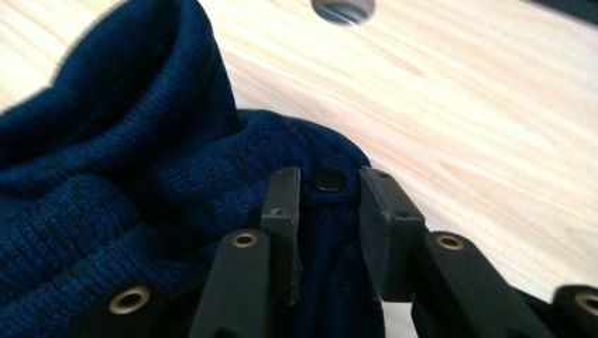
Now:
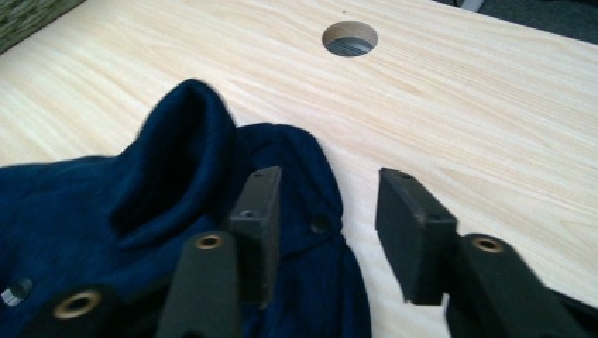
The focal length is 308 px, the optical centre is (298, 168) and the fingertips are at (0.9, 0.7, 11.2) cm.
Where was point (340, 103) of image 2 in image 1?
[331, 79]
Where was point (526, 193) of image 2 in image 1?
[532, 196]
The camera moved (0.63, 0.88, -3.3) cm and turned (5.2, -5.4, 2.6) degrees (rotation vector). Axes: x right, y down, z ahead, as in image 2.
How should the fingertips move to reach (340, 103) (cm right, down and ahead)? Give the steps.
Same point in image 1: (331, 79)
Lens distortion: small
Corrected for the turn = (331, 79) rotated by (-5.2, 5.4, -2.6) degrees = (356, 106)
Shift in x = 356 - 340 = 16 px
Pixels from centre = 356 - 298 = 58 px
Depth = (focal length * move right - pixels from centre * move ahead) / shift = (308 * 0.63 - 58 * (-3.3)) / 16 = (194.04 - (-191.4)) / 16 = 385.44 / 16 = 24.1 cm
Right of the camera = (x - centre x) * depth / focal length = (340 - 298) * 24.1 / 308 = 3.3 cm
Down from the camera = (y - centre y) * depth / focal length = (103 - 168) * 24.1 / 308 = -5.1 cm
Offset = (right, down, depth) - fingertips = (3.3, -5.1, 24.1) - (0.9, 0.7, 11.2) = (2.4, -5.8, 12.9) cm
Between the fingers? no
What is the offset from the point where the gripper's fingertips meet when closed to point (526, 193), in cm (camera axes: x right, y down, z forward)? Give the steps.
Same point in image 1: (532, 196)
Lens distortion: small
Corrected for the turn = (532, 196) rotated by (-5.2, 5.4, -2.6) degrees = (586, 216)
Shift in x = 586 - 526 = 60 px
Pixels from centre = 586 - 298 = 288 px
Depth = (focal length * move right - pixels from centre * move ahead) / shift = (308 * 0.63 - 288 * (-3.3)) / 60 = (194.04 - (-950.4)) / 60 = 1144.44 / 60 = 19.1 cm
Right of the camera: about 14.4 cm
Down from the camera: about 1.6 cm
Offset = (right, down, depth) - fingertips = (14.4, 1.6, 19.1) - (0.9, 0.7, 11.2) = (13.5, 0.9, 7.9) cm
Between the fingers? no
